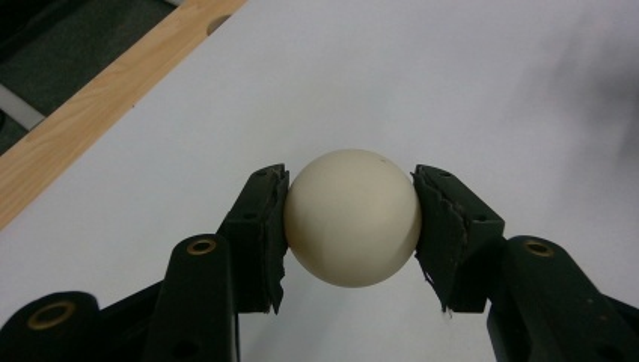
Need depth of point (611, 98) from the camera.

11.4 in.

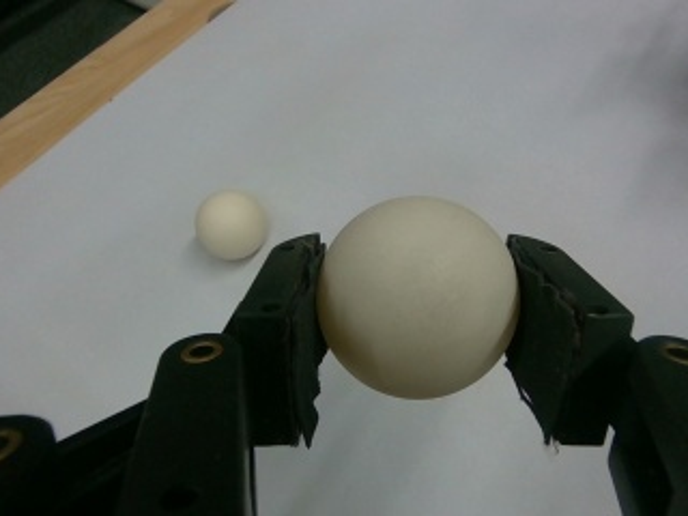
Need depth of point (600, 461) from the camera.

8.1 in.

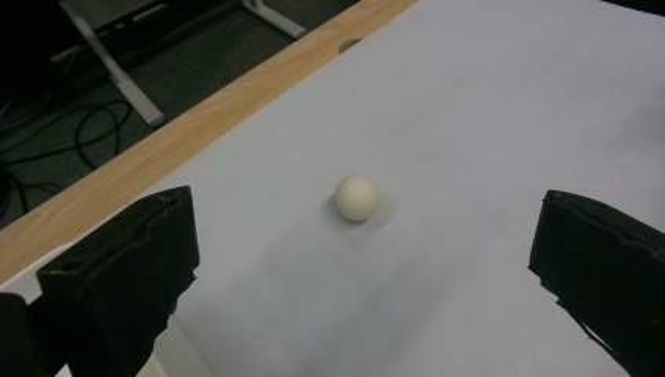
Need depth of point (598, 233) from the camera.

2.7 in.

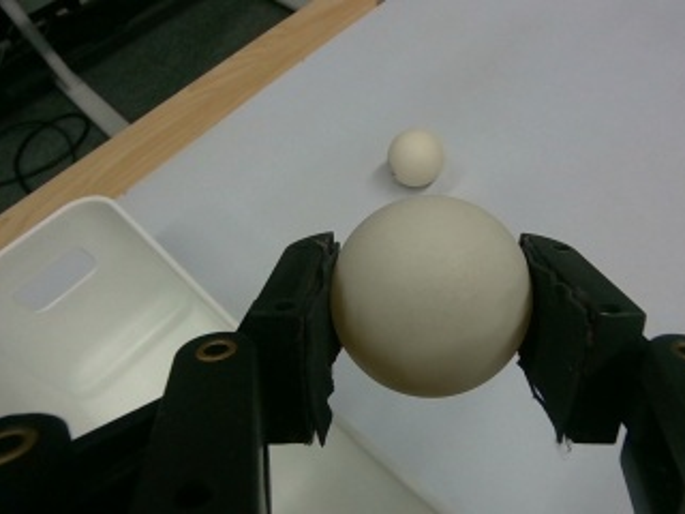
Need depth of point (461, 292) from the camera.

3.3 in.

